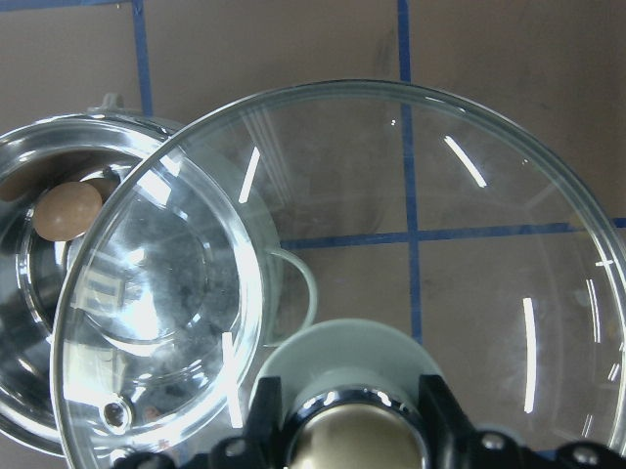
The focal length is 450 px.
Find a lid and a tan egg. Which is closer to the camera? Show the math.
Lid: pixel (437, 225), depth ≈ 43.5 cm
Tan egg: pixel (68, 209), depth ≈ 36.1 cm
Depths: 36.1 < 43.5
Closer to the camera: tan egg
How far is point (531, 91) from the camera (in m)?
0.42
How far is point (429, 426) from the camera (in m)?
0.13
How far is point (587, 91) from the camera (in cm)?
42.0
